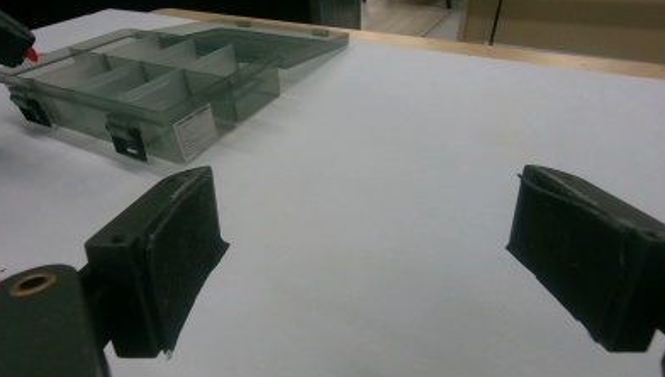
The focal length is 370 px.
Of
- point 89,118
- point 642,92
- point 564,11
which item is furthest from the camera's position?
point 564,11

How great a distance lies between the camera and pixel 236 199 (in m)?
0.231

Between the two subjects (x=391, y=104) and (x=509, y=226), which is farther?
(x=391, y=104)

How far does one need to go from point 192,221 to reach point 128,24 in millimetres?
594

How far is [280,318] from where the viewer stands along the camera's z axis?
164 millimetres

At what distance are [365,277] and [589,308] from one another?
0.369 feet

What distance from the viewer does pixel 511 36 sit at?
1.356 meters

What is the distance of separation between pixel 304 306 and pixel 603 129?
0.253 meters

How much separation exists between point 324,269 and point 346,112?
16.5 cm

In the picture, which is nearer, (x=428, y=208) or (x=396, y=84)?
(x=428, y=208)

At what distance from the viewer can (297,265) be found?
187mm

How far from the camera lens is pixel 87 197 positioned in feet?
0.786

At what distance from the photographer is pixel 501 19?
1.339 meters

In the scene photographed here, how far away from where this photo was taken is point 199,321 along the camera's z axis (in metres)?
0.166

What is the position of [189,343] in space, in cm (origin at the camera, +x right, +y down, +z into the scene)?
(-6.1, 6.6, 15.7)

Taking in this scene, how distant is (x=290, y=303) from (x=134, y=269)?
113mm

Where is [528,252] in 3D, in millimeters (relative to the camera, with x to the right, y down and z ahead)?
(49, 16, 91)

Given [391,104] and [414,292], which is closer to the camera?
[414,292]

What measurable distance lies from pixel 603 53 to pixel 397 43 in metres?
1.181

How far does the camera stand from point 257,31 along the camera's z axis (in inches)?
19.20

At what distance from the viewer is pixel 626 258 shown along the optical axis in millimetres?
65

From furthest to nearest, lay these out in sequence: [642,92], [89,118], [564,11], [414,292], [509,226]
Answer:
[564,11] > [642,92] > [89,118] > [509,226] > [414,292]

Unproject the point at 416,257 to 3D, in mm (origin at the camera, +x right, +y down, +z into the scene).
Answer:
(43, 35, 186)
